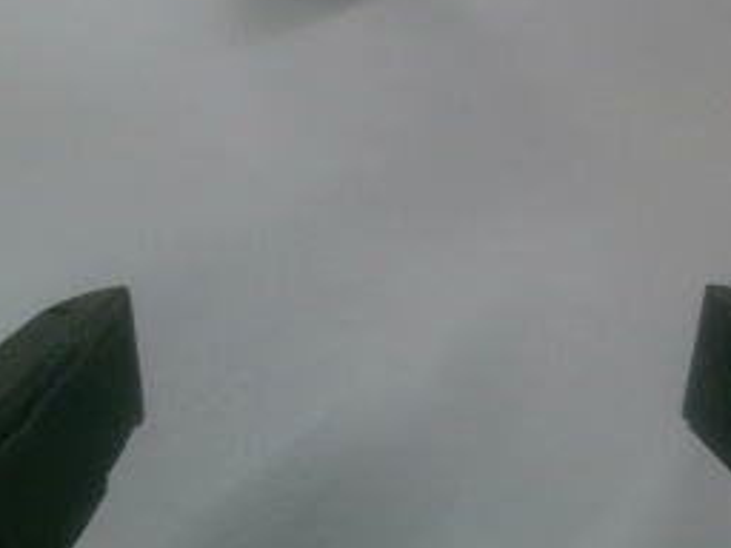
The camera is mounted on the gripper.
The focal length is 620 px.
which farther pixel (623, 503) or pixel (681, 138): pixel (681, 138)
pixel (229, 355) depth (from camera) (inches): 6.0
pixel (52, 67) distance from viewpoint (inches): 8.6
